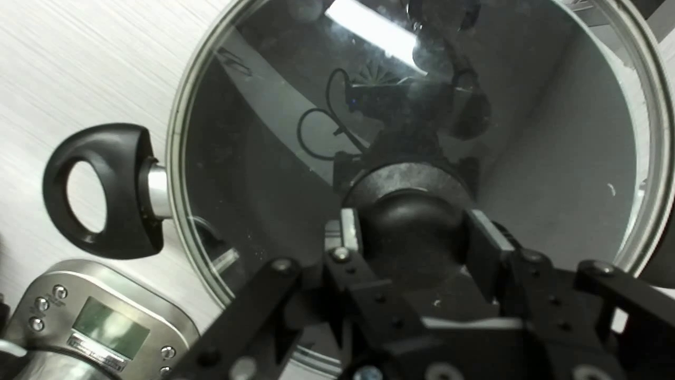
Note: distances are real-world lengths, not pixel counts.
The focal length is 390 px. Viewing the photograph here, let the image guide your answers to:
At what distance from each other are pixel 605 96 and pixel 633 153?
3.4 centimetres

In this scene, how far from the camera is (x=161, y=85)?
300 millimetres

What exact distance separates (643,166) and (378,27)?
147mm

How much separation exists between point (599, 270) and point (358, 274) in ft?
0.240

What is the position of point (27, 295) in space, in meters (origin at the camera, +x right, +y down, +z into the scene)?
(-0.279, 0.093, 0.347)

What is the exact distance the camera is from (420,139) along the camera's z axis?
0.194 metres

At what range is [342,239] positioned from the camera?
0.471 feet

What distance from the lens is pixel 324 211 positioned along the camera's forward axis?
213mm

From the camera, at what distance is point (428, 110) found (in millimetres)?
189

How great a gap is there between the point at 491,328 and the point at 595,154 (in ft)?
0.456

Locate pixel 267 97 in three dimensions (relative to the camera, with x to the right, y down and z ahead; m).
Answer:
(-0.036, -0.047, 0.194)

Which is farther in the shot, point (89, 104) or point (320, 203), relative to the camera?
point (89, 104)

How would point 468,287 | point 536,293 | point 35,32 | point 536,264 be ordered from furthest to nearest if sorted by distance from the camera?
point 35,32
point 468,287
point 536,264
point 536,293

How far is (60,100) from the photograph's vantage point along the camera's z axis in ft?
1.018

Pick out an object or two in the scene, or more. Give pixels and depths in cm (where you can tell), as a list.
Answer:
- glass lid (400, 132)
- round black knob (414, 210): 15.5 cm
- black side handle (118, 185): 21.4 cm

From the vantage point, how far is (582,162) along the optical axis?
7.62 inches

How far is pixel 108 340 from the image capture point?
35.3cm

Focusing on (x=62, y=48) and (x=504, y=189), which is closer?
(x=504, y=189)
